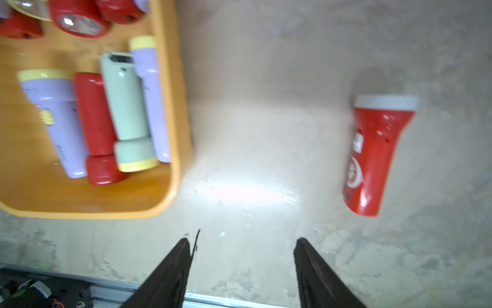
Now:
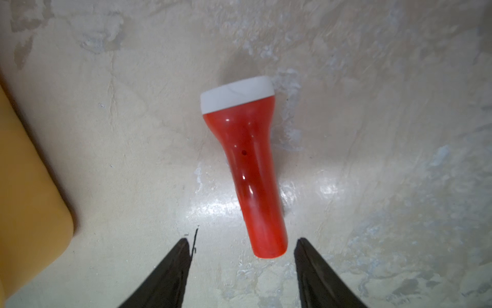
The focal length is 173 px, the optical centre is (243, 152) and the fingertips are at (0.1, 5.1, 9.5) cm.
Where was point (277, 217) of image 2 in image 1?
[382, 190]
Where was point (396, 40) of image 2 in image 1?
[484, 98]
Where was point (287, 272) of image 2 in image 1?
[350, 236]
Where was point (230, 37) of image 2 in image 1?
[377, 60]
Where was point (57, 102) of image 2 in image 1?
[217, 60]
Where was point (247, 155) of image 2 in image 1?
[389, 143]
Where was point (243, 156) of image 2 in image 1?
[385, 143]
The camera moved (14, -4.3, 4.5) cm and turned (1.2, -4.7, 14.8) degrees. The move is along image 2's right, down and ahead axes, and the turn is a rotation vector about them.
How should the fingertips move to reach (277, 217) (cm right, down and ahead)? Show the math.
In image 1: (382, 190)
Lens distortion: small
Corrected for the turn = (382, 190) rotated by (-1.2, 4.7, -14.8) degrees = (414, 155)
Disparity in x = 414 - 277 = 137 px
Pixels from centre = 414 - 243 = 171 px
Depth = (focal length * move right - pixels from centre * move ahead) / disparity = (173 * 14 - 171 * 4.5) / 137 = (2422 - 769.5) / 137 = 1652.5 / 137 = 12.1 cm
Right of the camera ~ 2.4 cm
Down from the camera ~ 4.2 cm
Offset = (right, down, depth) - fingertips = (2.4, 4.2, 12.1) - (0.1, 5.1, 9.5) = (2.3, -0.9, 2.6) cm
Between the fingers? no
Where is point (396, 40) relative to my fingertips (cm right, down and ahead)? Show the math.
In image 1: (484, 98)
Lens distortion: small
Corrected for the turn = (484, 98) rotated by (-1.2, 4.7, -14.8) degrees = (503, 27)
Disparity in x = 503 - 396 = 107 px
Pixels from centre = 503 - 243 = 260 px
Depth = (focal length * move right - pixels from centre * move ahead) / disparity = (173 * 14 - 260 * 4.5) / 107 = (2422 - 1170) / 107 = 1252 / 107 = 11.7 cm
Right of the camera ~ 10.4 cm
Down from the camera ~ -7.1 cm
Offset = (right, down, depth) - fingertips = (10.4, -7.1, 11.7) - (0.1, 5.1, 9.5) = (10.3, -12.2, 2.2) cm
Between the fingers? no
